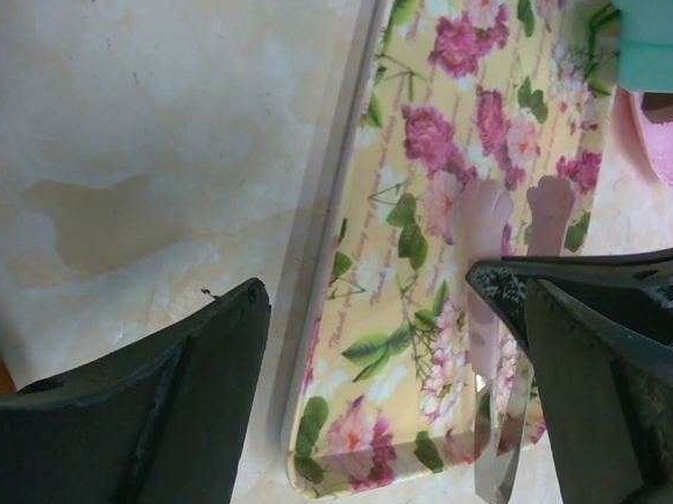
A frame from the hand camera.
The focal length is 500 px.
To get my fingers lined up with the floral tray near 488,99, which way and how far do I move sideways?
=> right: 1.9 inches
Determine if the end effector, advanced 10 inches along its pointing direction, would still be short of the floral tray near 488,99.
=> no
